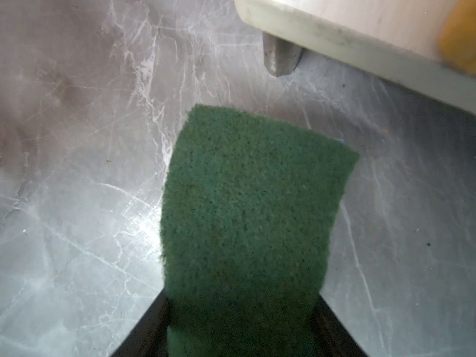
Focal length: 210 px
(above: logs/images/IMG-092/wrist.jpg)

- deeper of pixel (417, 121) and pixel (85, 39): pixel (85, 39)
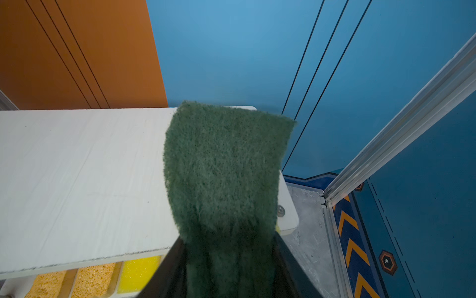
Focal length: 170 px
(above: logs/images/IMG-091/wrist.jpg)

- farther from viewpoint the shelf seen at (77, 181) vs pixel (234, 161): the shelf seen at (77, 181)
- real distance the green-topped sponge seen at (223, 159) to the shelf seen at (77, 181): 7.6 inches
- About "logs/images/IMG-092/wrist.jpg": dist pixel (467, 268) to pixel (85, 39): 11.3 inches
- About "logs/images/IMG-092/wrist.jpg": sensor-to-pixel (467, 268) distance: 4.7 inches
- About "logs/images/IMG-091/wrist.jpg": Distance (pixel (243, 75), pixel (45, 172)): 14.1 inches
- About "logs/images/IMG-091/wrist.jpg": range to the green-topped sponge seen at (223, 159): 3.4 inches
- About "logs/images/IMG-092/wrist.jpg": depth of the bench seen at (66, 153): 6.1 inches
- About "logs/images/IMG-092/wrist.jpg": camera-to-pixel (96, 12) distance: 5.9 inches
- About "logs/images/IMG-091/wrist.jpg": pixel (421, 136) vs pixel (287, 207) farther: pixel (421, 136)
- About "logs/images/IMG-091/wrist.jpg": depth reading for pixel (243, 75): 15.3 inches
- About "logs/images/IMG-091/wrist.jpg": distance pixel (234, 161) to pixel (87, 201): 6.9 inches
